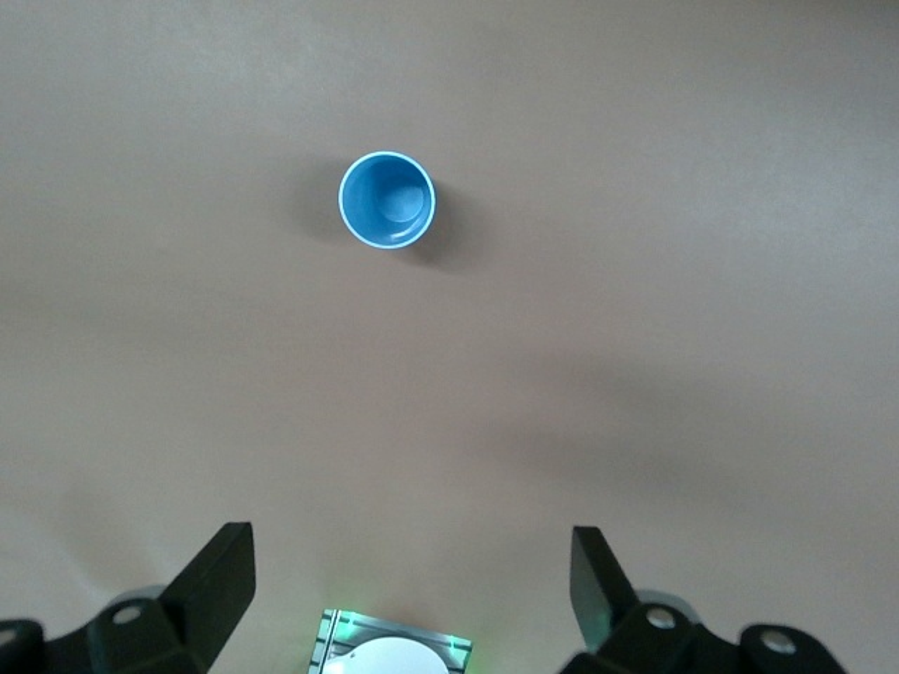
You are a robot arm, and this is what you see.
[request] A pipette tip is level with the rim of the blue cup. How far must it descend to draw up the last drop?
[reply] 10 centimetres
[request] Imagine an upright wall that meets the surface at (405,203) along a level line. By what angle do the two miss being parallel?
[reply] 88 degrees
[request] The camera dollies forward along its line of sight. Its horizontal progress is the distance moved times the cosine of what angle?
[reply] 75 degrees
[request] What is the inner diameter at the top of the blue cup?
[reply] 7 centimetres
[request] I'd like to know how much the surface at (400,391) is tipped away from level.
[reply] 0 degrees
